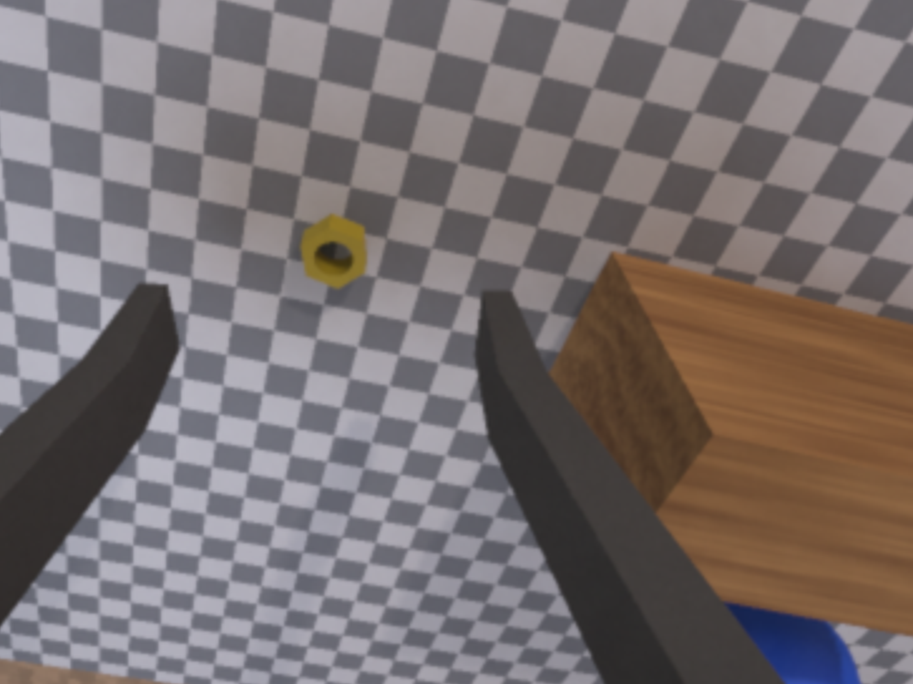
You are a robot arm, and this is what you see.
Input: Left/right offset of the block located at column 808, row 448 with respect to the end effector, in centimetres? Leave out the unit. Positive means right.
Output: 7.4
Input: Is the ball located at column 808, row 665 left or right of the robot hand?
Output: right
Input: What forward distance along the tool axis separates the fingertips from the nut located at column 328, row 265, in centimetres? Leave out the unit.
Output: 2.7
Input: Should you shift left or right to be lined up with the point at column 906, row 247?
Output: right
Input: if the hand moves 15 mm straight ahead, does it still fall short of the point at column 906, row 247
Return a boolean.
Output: True
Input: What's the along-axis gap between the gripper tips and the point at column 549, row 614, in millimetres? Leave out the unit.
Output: 26
